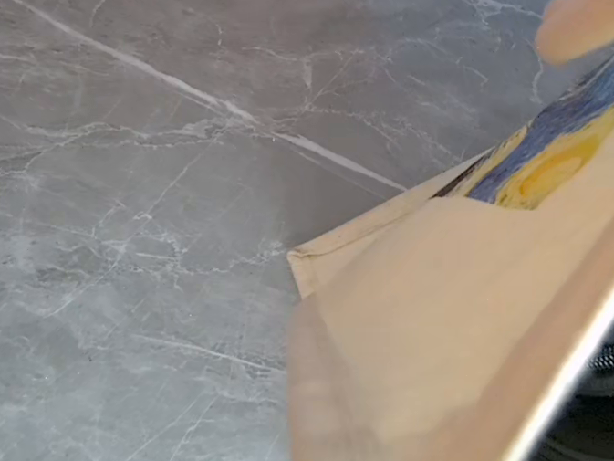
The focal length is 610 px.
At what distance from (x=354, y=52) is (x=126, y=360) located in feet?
0.679

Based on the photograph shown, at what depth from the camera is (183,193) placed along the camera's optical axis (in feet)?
1.221

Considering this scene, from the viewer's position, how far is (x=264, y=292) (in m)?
0.358

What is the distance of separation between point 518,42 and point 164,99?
220 mm

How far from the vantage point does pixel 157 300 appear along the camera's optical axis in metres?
0.364

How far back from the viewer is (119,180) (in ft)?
1.236

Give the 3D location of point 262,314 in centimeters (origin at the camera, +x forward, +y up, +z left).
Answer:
(35.6, -4.2, 2.1)

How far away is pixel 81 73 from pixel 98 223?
0.086 m

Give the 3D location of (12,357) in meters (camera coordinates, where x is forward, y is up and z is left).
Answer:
(0.367, -0.059, 0.148)

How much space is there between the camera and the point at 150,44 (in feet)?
1.276

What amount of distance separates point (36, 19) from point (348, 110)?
0.194 m

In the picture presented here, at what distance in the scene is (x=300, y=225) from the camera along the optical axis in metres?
0.362

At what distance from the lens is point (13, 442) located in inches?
14.18

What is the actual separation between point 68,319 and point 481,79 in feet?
0.872

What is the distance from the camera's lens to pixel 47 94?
39.0cm

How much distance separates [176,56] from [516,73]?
0.209 m

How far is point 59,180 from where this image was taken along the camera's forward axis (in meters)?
0.380

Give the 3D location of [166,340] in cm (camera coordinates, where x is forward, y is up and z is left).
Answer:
(36.0, -5.3, 7.1)
